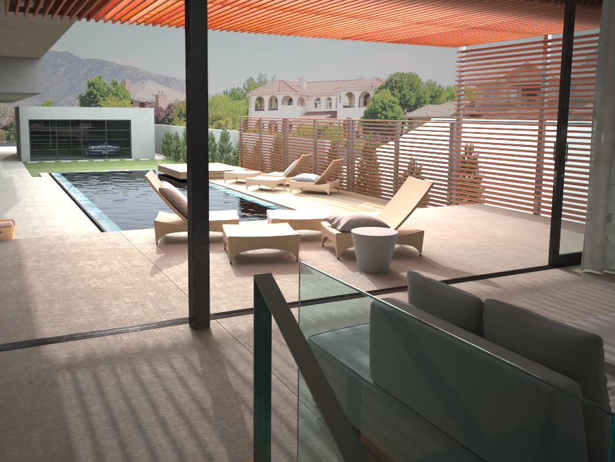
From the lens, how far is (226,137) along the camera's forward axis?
24464mm

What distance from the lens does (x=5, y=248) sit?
6875 millimetres

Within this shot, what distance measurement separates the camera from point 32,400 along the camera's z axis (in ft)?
10.8

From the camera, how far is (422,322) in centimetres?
171

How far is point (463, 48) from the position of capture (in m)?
10.9

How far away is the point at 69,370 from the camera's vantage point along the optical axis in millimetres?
3671

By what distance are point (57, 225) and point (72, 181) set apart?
6649 mm

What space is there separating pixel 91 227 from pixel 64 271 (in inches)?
155

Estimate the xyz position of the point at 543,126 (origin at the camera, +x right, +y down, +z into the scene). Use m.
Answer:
(3.70, -1.64, 9.48)

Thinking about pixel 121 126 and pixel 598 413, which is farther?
pixel 121 126

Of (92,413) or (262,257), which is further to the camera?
(262,257)

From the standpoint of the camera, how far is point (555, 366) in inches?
78.7

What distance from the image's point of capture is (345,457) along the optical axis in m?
1.68

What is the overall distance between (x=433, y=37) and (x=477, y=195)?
298cm

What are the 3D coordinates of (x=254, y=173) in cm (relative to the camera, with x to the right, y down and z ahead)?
(-142, -152, 1602)

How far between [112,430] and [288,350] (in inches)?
52.6

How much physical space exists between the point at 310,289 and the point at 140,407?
148cm

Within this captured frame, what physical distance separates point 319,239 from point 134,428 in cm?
477

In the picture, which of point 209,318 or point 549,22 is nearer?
point 209,318

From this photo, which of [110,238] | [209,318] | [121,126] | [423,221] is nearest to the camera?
[209,318]

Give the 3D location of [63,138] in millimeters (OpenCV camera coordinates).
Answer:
(-12766, -4822, 30936)

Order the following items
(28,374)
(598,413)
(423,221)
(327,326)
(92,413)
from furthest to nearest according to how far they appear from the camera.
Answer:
(423,221) → (28,374) → (92,413) → (327,326) → (598,413)

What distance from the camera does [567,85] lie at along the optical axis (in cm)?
603
